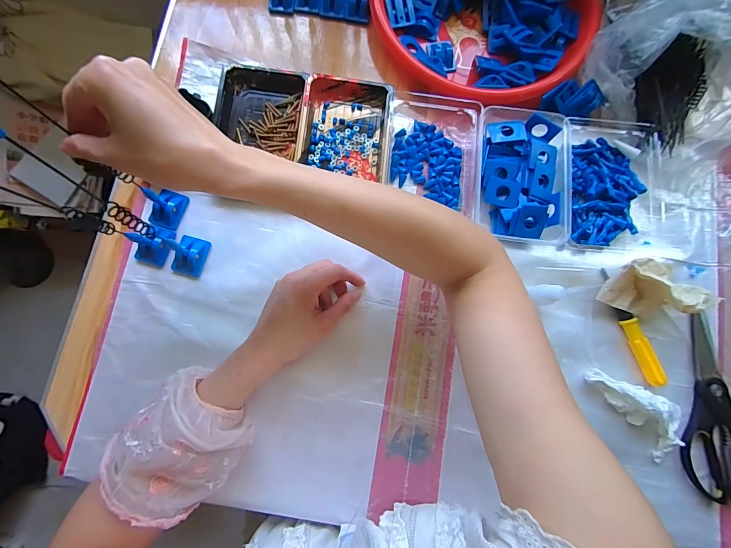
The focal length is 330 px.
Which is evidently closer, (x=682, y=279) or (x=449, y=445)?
(x=449, y=445)

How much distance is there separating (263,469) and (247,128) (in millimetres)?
406

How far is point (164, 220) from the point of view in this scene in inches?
15.59

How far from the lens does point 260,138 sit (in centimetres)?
41.9

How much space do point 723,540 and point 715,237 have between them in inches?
14.59

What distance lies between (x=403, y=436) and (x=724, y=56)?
62.7 cm

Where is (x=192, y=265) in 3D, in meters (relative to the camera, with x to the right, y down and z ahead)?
(-0.202, -0.010, 0.386)

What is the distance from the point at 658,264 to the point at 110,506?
63.7 cm

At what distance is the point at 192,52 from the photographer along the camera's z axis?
43.2 centimetres

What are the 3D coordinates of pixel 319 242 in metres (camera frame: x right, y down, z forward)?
(-0.057, -0.038, 0.403)

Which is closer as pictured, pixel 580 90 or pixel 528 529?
pixel 528 529

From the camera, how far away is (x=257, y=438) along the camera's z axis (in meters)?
0.365

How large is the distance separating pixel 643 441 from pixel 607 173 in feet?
1.082

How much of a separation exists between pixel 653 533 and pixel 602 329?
263 millimetres

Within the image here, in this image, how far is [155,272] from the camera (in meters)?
0.395

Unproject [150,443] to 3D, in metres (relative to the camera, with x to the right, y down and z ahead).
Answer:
(-0.188, 0.148, 0.289)

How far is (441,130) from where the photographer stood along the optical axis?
441 millimetres

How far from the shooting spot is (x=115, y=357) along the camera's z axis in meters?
0.373

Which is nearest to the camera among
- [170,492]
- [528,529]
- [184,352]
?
[528,529]

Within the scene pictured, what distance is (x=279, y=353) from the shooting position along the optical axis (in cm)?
33.4

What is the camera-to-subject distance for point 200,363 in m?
0.371

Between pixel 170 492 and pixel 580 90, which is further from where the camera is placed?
pixel 580 90

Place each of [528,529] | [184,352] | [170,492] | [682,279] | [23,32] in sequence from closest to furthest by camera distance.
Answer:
[528,529]
[170,492]
[184,352]
[682,279]
[23,32]
